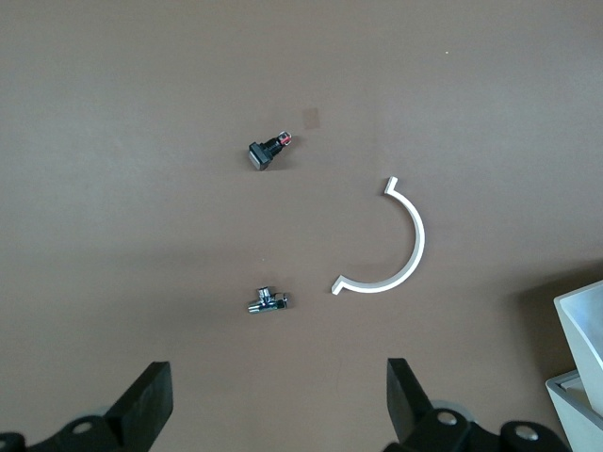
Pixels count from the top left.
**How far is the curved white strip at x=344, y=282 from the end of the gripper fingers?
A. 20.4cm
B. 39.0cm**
B

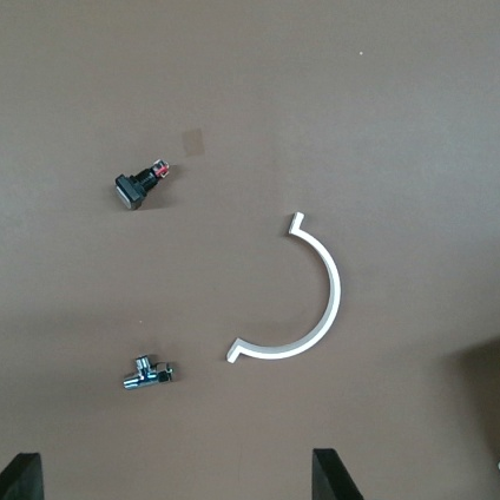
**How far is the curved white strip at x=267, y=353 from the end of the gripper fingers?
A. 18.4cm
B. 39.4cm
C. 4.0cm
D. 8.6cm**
B

